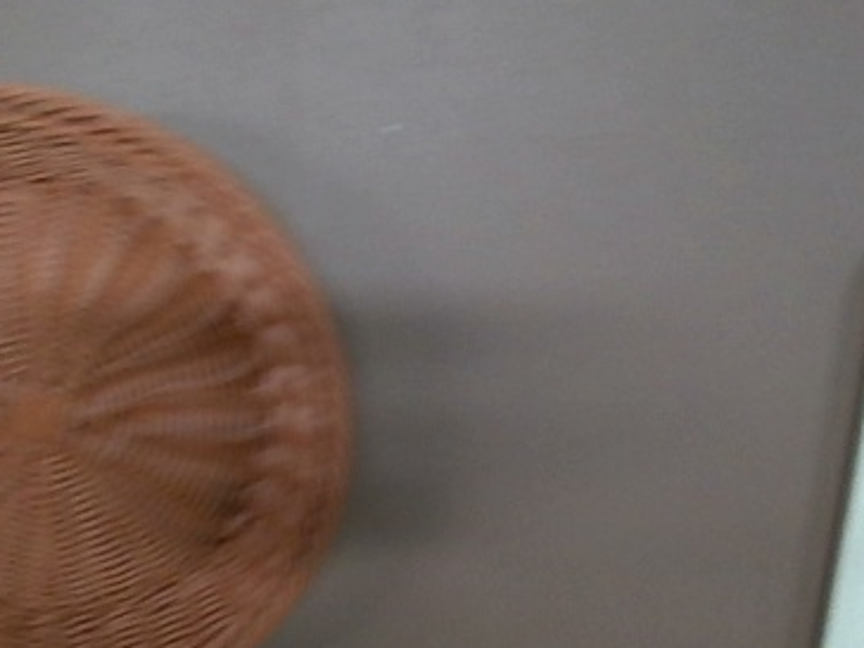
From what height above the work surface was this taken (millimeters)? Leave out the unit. 449
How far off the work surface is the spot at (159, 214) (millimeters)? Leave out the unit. 20
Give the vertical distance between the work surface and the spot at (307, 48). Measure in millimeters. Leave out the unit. 0
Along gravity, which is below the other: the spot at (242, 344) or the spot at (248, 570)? spot at (242, 344)
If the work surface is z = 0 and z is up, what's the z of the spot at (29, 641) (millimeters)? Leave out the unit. 28
